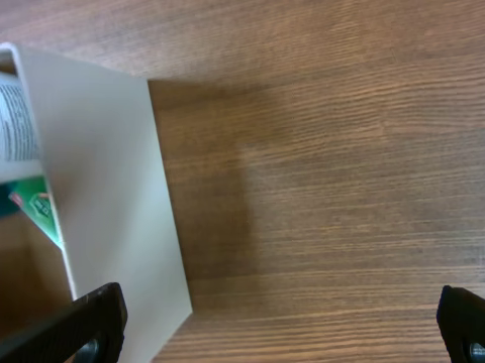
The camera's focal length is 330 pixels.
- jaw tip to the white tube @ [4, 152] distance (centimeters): 15
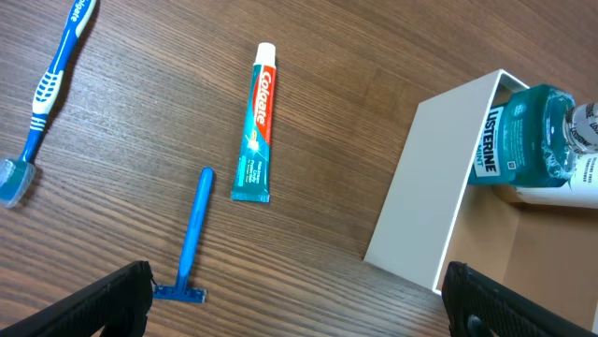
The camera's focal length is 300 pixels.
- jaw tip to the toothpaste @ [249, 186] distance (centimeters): 18
